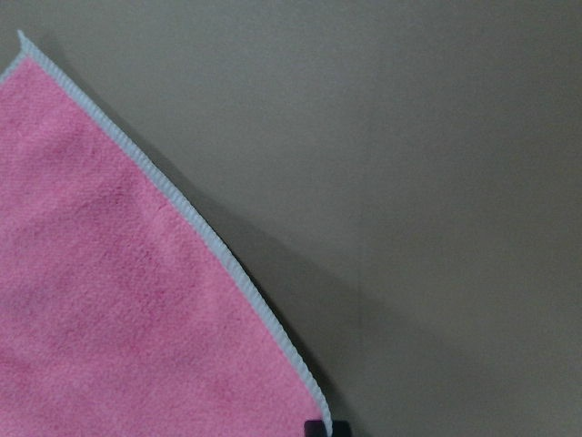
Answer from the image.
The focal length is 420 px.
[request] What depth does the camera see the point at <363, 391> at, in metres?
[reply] Roughly 0.180 m.
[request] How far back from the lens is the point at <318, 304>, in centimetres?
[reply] That's 18.2 cm.
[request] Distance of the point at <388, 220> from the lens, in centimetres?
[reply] About 17.5 cm from the camera.
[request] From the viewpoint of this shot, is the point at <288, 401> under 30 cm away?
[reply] yep
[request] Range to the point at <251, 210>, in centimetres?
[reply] It's about 18.6 cm away.
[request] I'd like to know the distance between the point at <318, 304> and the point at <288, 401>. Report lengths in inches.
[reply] Best guess: 1.6 in.
